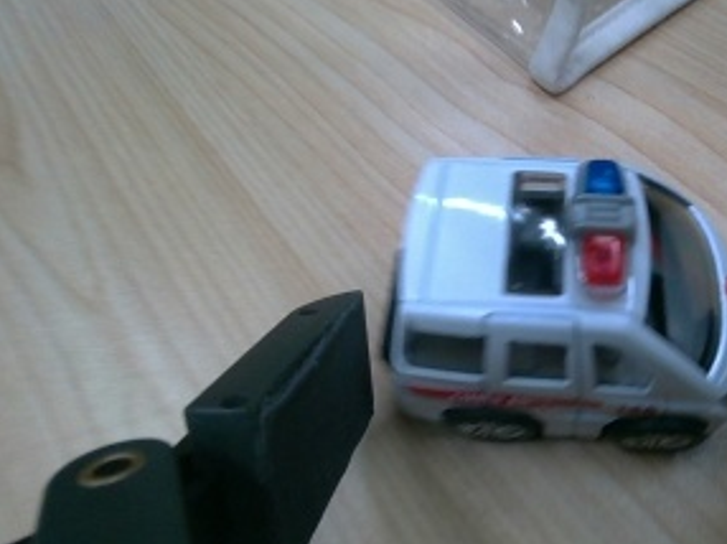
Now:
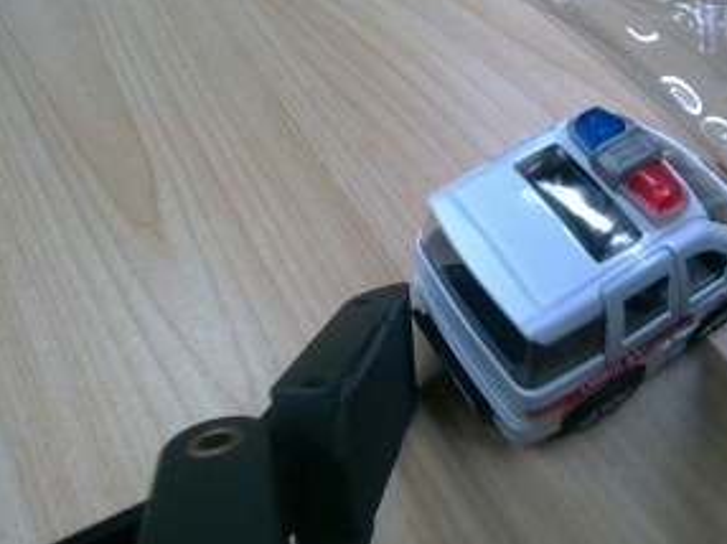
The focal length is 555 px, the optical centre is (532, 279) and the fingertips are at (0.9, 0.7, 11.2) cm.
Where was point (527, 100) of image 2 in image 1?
[367, 40]
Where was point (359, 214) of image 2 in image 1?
[207, 140]
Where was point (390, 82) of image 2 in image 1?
[242, 32]
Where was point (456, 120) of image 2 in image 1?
[302, 61]
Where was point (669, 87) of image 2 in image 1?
[491, 19]
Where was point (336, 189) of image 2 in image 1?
[188, 122]
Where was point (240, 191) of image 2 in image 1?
[98, 130]
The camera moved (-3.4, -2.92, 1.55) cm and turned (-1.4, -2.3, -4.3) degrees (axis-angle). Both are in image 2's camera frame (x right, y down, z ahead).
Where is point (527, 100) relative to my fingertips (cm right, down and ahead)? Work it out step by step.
Same point in image 1: (367, 40)
Lens distortion: small
Corrected for the turn = (367, 40) rotated by (1.4, 2.3, 4.3) degrees = (408, 15)
Parallax in x = 408 - 527 = -119 px
Pixels from centre = 408 - 532 = -124 px
Depth = (focal length * move right - pixels from centre * move ahead) / parallax = (555 * (-3.4) - (-124) * 1.55) / (-119) = (-1887 - (-192.2)) / (-119) = -1694.8 / (-119) = 14.2 cm
Right of the camera = (x - centre x) * depth / focal length = (527 - 532) * 14.2 / 555 = -0.1 cm
Down from the camera = (y - centre y) * depth / focal length = (100 - 279) * 14.2 / 555 = -4.6 cm
Offset = (right, down, depth) - fingertips = (-0.1, -4.6, 14.2) - (0.9, 0.7, 11.2) = (-1.0, -5.3, 3.0) cm
Between the fingers? no
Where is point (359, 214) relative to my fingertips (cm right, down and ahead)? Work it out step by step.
Same point in image 1: (207, 140)
Lens distortion: small
Corrected for the turn = (207, 140) rotated by (1.4, 2.3, 4.3) degrees = (246, 106)
Parallax in x = 246 - 359 = -113 px
Pixels from centre = 246 - 532 = -286 px
Depth = (focal length * move right - pixels from centre * move ahead) / parallax = (555 * (-3.4) - (-286) * 1.55) / (-113) = (-1887 - (-443.3)) / (-113) = -1443.7 / (-113) = 12.8 cm
Right of the camera = (x - centre x) * depth / focal length = (359 - 532) * 12.8 / 555 = -4.0 cm
Down from the camera = (y - centre y) * depth / focal length = (214 - 279) * 12.8 / 555 = -1.5 cm
Offset = (right, down, depth) - fingertips = (-4.0, -1.5, 12.8) - (0.9, 0.7, 11.2) = (-4.9, -2.2, 1.6) cm
Between the fingers? no
